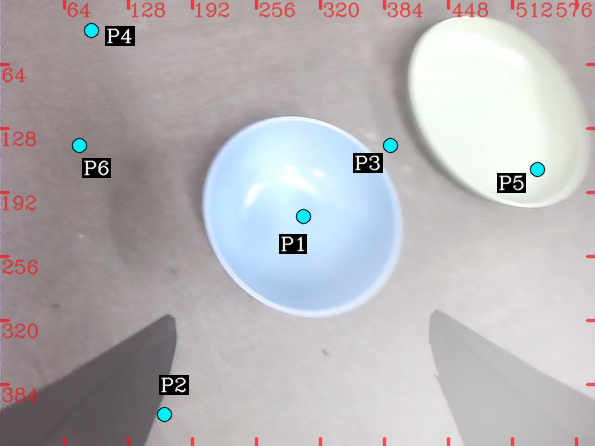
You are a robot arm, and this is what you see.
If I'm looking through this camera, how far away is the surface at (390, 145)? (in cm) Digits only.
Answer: 38.2
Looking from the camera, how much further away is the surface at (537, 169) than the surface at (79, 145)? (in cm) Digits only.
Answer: 12.1
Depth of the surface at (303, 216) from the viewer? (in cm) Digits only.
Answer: 32.8
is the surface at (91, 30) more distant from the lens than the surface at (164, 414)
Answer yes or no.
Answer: Yes
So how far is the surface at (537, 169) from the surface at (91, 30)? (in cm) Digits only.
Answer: 41.5
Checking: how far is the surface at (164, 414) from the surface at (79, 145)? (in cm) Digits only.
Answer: 19.2
